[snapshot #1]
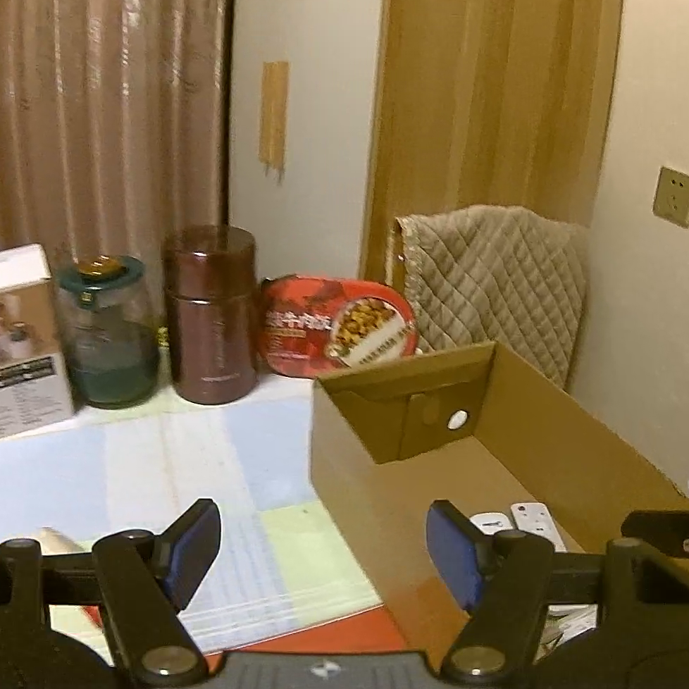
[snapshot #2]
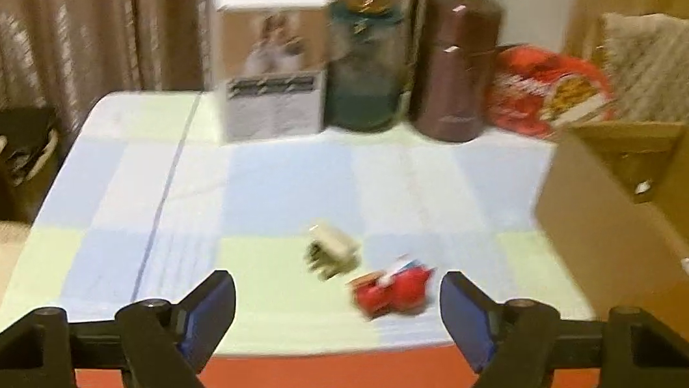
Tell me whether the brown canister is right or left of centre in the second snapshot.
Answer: Right
